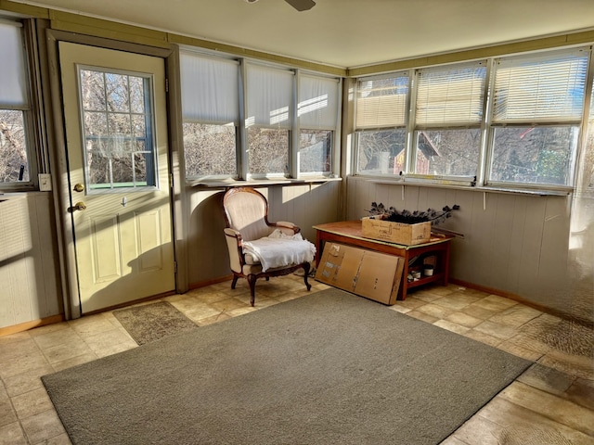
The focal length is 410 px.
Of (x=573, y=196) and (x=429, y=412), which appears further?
(x=573, y=196)

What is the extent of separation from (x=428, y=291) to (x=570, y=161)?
1.69 meters

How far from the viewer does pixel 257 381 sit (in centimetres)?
246

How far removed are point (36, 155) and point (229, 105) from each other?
179cm

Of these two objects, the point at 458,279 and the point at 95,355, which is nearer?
the point at 95,355

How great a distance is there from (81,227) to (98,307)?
0.71 m

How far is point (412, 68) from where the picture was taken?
14.6ft

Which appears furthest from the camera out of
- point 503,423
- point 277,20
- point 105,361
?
point 277,20

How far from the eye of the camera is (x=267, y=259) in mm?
3625

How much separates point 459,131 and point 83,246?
12.1 ft

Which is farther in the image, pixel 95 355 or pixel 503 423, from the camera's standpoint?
pixel 95 355

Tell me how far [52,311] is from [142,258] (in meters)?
0.80

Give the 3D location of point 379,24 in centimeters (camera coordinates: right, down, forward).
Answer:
(65, -157, 324)

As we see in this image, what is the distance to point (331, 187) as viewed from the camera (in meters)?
5.21

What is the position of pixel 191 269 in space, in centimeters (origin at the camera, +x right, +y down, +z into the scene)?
(-104, 46, 407)

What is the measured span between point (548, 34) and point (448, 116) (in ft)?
3.54

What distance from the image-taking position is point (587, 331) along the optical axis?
118 inches

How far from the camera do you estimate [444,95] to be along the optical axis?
4289 millimetres

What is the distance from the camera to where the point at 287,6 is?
2.84 metres

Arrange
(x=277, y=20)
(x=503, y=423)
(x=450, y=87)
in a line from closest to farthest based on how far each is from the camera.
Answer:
1. (x=503, y=423)
2. (x=277, y=20)
3. (x=450, y=87)

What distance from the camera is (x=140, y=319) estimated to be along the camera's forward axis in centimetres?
337

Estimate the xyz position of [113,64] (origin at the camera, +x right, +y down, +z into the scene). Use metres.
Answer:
(-1.48, -1.28, 3.31)

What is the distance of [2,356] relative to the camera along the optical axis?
2.75 metres
